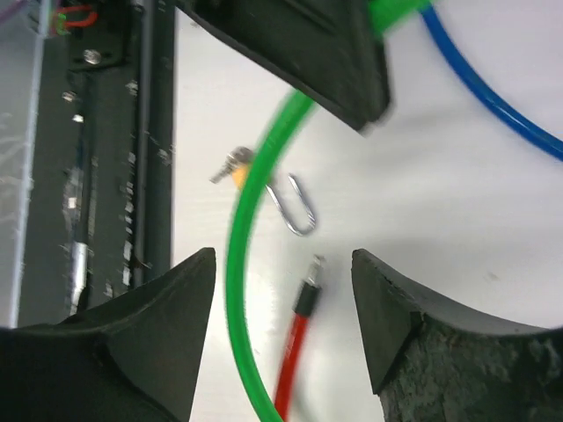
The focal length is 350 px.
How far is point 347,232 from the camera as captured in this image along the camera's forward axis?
286 millimetres

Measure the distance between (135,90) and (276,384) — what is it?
0.314m

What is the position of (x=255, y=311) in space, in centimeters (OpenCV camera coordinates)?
(-2.5, 8.2, 29.1)

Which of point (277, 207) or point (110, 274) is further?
point (110, 274)

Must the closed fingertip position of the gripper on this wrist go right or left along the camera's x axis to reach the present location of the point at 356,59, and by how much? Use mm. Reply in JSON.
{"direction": "right", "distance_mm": 25}

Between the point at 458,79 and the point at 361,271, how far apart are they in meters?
0.239

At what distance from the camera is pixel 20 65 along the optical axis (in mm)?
389

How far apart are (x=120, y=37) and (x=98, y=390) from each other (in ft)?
1.284

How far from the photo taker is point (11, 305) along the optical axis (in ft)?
1.103

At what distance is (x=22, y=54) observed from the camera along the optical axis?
391 millimetres

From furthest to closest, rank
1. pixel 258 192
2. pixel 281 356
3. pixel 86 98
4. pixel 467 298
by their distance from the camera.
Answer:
pixel 86 98 → pixel 281 356 → pixel 467 298 → pixel 258 192

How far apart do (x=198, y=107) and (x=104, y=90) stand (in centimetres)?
11.1

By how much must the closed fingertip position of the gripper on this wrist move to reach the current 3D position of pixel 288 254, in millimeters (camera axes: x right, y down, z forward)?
(4, 15, 143)

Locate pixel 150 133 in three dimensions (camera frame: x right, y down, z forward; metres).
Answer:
(-0.136, -0.083, 0.349)

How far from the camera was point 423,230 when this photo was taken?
274 mm

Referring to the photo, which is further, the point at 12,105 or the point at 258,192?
the point at 12,105

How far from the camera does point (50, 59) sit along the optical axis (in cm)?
37.9

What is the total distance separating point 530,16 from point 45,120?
0.474 metres

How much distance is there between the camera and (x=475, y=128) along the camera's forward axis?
27.8cm

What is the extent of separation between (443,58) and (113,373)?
329 mm

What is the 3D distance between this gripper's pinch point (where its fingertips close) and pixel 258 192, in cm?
4.3

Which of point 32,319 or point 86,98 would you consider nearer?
point 32,319

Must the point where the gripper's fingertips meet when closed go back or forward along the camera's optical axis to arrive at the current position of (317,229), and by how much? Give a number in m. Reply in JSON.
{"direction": "forward", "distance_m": 0.142}

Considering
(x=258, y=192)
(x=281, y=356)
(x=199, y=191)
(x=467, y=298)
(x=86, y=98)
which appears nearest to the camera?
(x=258, y=192)

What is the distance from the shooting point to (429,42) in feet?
0.977

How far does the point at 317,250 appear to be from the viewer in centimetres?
28.8

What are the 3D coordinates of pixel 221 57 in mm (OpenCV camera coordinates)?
(-63, -156, 339)
